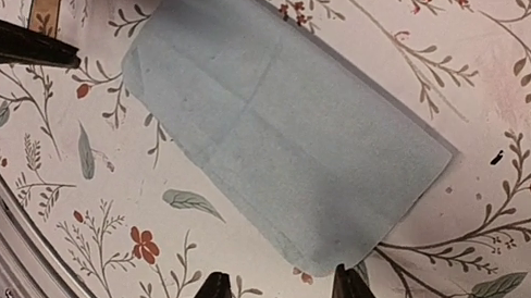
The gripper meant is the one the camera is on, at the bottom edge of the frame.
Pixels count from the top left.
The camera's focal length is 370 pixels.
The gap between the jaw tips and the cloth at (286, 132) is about 6 centimeters.
